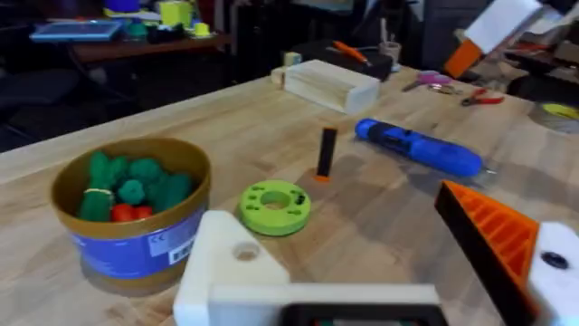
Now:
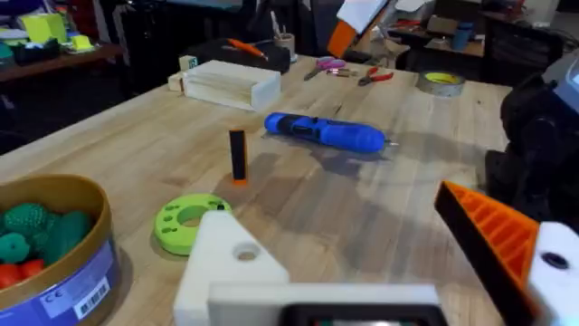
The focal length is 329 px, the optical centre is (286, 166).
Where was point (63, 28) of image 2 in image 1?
[190, 15]
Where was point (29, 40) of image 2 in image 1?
[161, 22]
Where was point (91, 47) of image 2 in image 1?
[208, 34]
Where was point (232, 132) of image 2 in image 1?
[325, 130]
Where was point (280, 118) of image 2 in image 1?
[372, 124]
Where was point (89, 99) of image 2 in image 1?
[195, 80]
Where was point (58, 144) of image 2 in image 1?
[172, 115]
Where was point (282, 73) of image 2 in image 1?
[381, 81]
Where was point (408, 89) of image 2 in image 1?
[518, 117]
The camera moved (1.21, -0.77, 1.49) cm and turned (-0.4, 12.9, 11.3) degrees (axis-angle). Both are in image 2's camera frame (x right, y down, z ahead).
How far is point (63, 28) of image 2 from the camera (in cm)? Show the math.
In image 1: (190, 15)
Lens distortion: small
Without the rotation = (190, 15) rotated by (0.4, -12.9, -11.3) degrees = (70, 27)
Disparity in x = 70 - 63 = 7 px, too small to triangulate
Depth: about 137.9 cm
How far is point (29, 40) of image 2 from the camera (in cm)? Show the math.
In image 1: (161, 22)
Lens distortion: small
Without the rotation = (161, 22) rotated by (0.4, -12.9, -11.3) degrees = (35, 39)
Disparity in x = 35 - 29 = 6 px, too small to triangulate
Depth: about 135.6 cm
